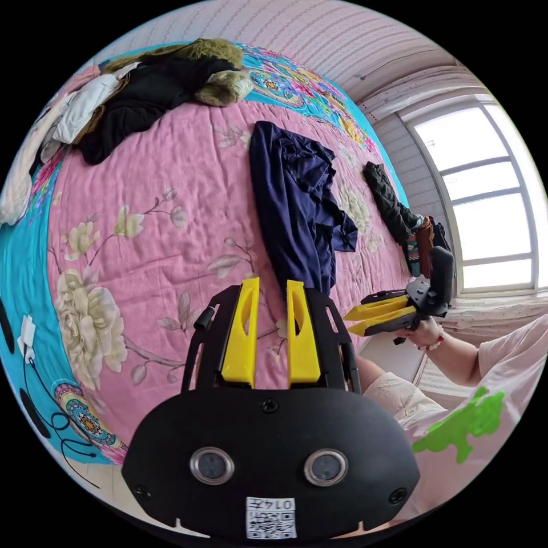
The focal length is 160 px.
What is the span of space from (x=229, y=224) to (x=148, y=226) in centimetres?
14.3

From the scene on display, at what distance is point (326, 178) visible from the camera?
1.367 feet

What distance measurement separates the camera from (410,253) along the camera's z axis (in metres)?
0.77

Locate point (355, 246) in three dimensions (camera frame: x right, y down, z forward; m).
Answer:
(0.247, -0.101, 0.462)

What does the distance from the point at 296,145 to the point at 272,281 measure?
39.7cm

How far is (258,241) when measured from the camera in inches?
11.87

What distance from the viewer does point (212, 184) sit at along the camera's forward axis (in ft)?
0.85

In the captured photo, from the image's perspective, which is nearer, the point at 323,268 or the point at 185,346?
the point at 185,346

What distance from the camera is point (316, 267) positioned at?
324mm

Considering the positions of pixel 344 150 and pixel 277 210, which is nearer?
pixel 277 210

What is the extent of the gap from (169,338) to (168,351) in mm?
21

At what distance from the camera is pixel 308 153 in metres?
0.37

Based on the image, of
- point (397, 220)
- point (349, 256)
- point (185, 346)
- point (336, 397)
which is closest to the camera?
point (336, 397)

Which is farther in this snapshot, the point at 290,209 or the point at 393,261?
the point at 393,261

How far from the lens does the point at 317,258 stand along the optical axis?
0.33 m

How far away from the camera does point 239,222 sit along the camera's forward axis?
0.936 ft

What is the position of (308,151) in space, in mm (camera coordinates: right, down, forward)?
(94, -380, 384)

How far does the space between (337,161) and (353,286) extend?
1.525ft

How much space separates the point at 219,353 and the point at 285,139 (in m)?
0.51

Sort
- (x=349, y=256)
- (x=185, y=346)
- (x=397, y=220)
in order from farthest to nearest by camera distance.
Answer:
1. (x=397, y=220)
2. (x=349, y=256)
3. (x=185, y=346)

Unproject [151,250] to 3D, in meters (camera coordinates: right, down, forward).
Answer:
(-0.198, -0.046, 0.206)

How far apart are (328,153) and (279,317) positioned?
54.4 centimetres

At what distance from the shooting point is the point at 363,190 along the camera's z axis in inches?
22.16
